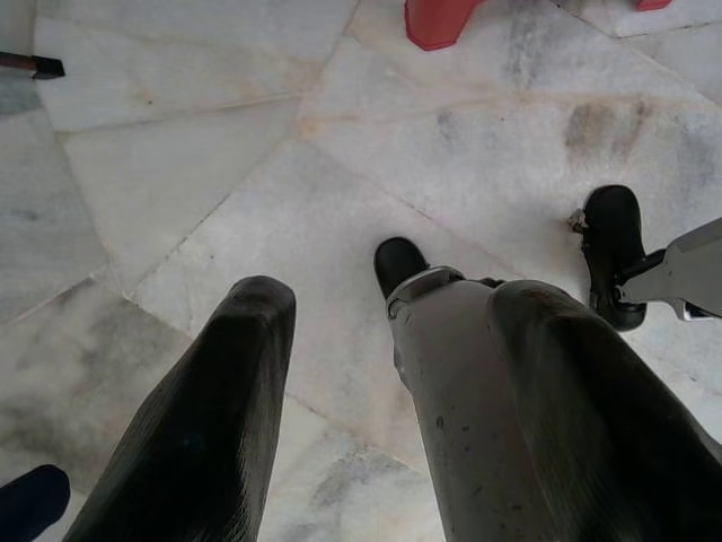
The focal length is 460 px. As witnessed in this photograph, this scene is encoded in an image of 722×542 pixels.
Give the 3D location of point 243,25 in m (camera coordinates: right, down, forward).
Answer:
(-0.162, -0.316, 0.591)

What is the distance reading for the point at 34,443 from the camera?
2.171 ft

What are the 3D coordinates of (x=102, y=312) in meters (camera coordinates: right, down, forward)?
(-0.370, 0.058, 0.635)

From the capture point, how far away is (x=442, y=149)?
23.96 inches

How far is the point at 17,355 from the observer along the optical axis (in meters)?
0.646

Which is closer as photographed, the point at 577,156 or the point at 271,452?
the point at 271,452

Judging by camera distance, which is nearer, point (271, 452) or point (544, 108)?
point (271, 452)

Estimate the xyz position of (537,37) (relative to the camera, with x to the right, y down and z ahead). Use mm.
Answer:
(218, -300, 592)

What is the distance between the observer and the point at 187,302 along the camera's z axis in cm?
63.2

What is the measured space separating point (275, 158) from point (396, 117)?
0.549 ft

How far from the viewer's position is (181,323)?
0.635 metres

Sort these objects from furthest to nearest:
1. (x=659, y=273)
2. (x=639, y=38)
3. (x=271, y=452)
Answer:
(x=639, y=38) → (x=659, y=273) → (x=271, y=452)

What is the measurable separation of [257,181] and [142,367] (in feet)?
1.010

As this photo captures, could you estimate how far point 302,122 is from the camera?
60.5cm

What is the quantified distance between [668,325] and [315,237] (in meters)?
0.495

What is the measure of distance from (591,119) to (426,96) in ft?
0.714

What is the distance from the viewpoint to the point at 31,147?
2.005ft

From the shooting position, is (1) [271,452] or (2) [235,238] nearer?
(1) [271,452]

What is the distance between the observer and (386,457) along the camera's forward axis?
25.74 inches

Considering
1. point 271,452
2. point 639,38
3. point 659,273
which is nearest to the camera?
point 271,452

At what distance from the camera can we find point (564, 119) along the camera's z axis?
0.603m

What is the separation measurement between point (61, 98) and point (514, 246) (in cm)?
63.4

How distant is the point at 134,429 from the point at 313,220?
1.843 ft
